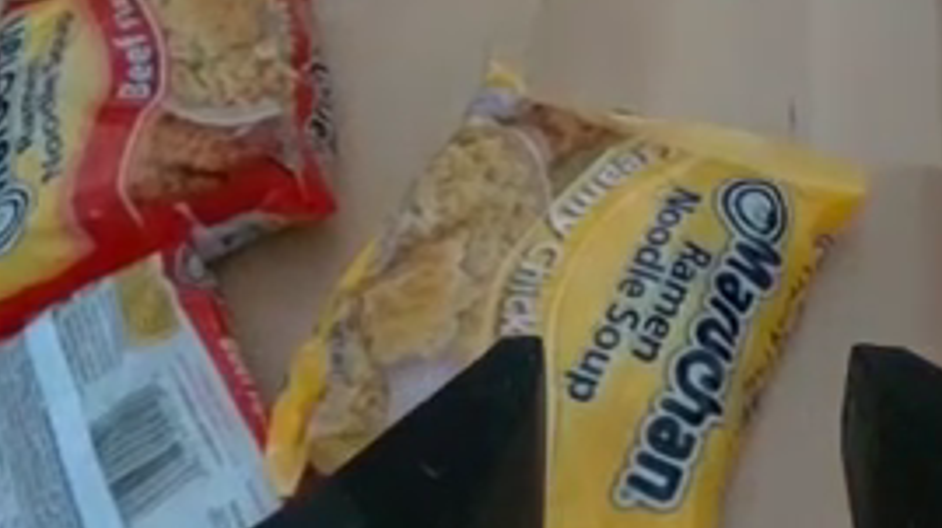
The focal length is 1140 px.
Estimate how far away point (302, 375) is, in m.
0.284
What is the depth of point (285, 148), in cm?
32.1
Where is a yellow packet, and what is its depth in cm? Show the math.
Position in the image: (611, 232)
Edge pixels: (361, 252), (750, 403)
Size in pixels = sqrt((750 - 361)^2 + (403 - 252)^2) = 417 px
Actual size ≈ 10.9 cm
Distance from the camera = focal length * actual size / size in pixels = 1140 * 10.9 / 417 = 29.8 cm
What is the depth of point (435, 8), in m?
0.398
